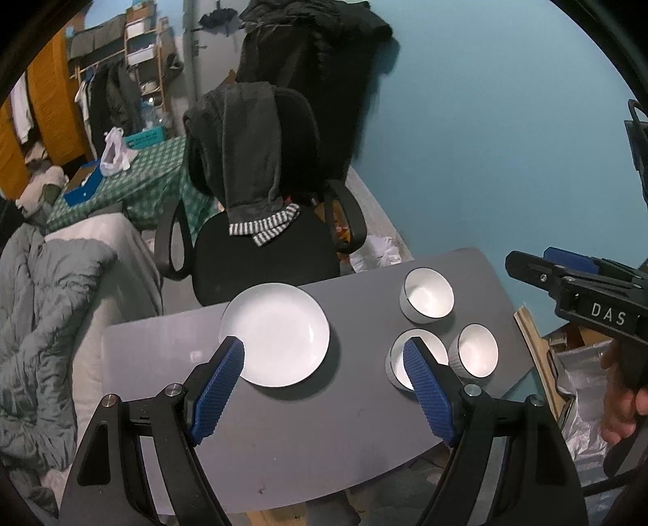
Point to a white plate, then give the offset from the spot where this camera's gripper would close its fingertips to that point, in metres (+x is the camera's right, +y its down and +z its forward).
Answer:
(280, 332), offset (-0.073, 0.066, 0.277)

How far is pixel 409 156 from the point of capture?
77.0 cm

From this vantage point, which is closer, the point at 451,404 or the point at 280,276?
the point at 451,404

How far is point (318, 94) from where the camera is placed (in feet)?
2.577

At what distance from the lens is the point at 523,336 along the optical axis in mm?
464

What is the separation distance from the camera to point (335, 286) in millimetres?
481

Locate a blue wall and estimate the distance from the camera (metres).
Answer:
(506, 142), 0.409 metres

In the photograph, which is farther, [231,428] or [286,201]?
[286,201]

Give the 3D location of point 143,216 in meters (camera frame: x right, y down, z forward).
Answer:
(-1.072, -0.335, 1.172)

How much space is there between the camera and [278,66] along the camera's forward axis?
64.8 cm

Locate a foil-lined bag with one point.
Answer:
[583, 372]

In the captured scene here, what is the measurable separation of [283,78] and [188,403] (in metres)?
0.993

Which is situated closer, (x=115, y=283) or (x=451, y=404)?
(x=451, y=404)

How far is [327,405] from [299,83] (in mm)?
994

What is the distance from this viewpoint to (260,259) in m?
0.750

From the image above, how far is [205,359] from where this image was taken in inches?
14.61

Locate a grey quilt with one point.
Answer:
[53, 308]

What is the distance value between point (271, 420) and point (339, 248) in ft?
1.822

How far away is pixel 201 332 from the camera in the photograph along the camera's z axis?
0.395 m

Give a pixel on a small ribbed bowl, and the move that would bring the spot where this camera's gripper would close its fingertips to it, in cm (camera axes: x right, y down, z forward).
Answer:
(477, 350), offset (31.4, 12.4, 28.9)

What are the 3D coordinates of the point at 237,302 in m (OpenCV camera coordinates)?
(-0.140, 0.048, 0.386)

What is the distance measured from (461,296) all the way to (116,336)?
0.742 m

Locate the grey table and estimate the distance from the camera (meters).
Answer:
(357, 397), 0.373 meters
